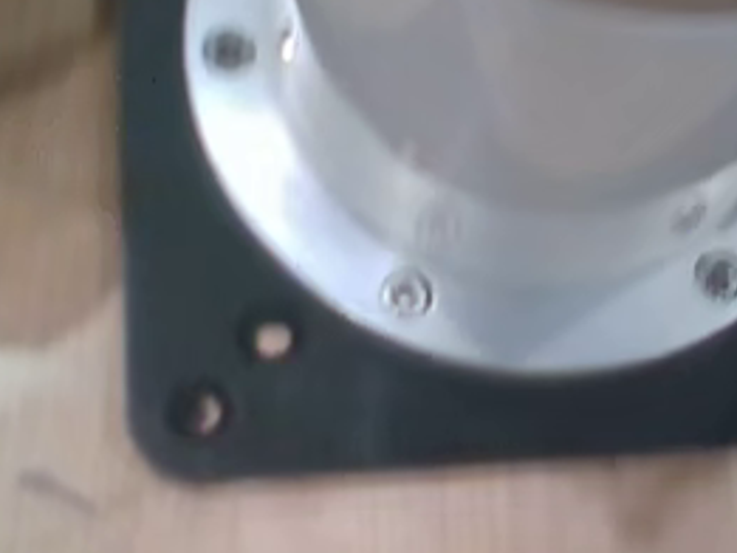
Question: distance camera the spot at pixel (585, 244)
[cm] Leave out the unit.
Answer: 27.6

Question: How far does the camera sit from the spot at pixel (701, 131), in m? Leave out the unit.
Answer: 0.235

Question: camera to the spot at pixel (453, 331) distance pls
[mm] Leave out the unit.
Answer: 284

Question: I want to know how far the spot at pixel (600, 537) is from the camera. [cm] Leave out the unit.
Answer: 29.0

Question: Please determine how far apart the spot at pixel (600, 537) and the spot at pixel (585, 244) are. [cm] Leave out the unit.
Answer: 5.2

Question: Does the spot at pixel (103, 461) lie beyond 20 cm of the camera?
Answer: yes

